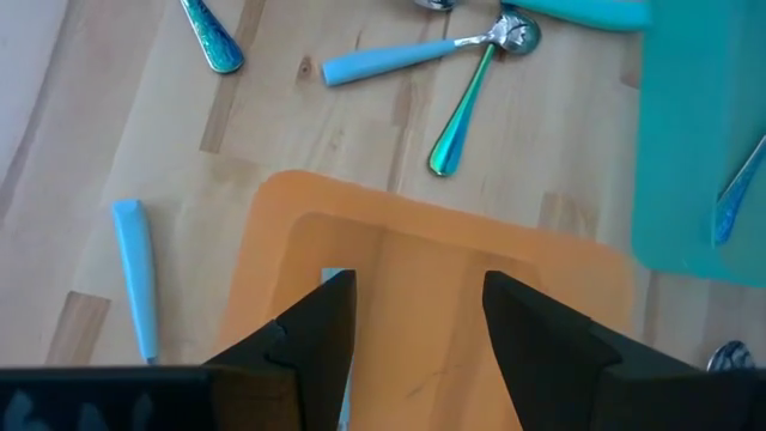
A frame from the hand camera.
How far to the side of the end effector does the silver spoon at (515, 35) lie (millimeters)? 77 millimeters right or so.
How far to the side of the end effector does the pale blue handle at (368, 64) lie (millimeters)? 22 millimeters left or so.
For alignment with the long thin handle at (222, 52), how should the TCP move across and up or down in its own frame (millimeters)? Shift 111 millimeters left and 71 millimeters up.
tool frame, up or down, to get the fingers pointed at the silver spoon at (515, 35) It's up in the gripper's frame.
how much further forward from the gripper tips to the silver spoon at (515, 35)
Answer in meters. 0.194 meters more.
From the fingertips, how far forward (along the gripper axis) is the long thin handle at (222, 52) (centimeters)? It's 16.0 centimeters.
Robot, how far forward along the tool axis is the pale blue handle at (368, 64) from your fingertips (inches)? 6.5 inches in the pointing direction.
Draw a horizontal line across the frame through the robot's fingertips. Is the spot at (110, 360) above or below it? The spot at (110, 360) appears below the robot's fingertips in the frame.
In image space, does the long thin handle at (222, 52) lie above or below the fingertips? In the frame, the long thin handle at (222, 52) is above the fingertips.
